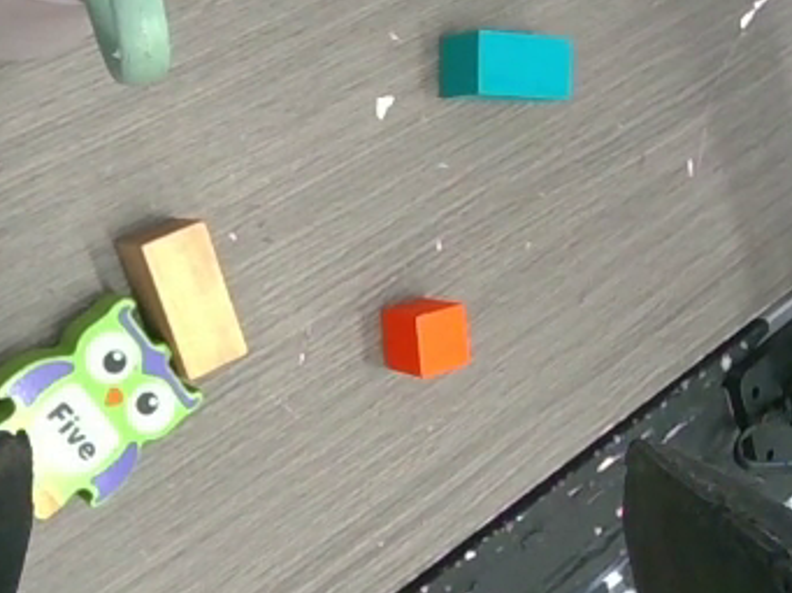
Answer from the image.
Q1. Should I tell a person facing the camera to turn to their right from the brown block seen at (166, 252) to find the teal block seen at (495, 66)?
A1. No.

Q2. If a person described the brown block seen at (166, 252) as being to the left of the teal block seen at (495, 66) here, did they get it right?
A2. Yes.

